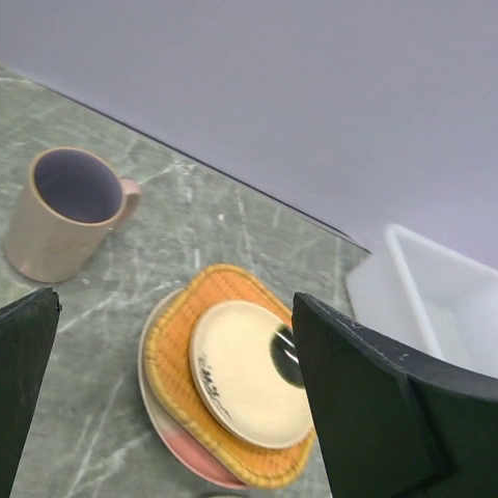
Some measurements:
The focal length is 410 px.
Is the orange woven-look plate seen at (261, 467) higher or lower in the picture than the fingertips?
Lower.
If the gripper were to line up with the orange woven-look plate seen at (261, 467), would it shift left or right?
Right.
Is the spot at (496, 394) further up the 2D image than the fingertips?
No.
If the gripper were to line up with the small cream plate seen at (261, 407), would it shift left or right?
Right.
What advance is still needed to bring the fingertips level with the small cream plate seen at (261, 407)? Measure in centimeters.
About 5.6 centimeters.
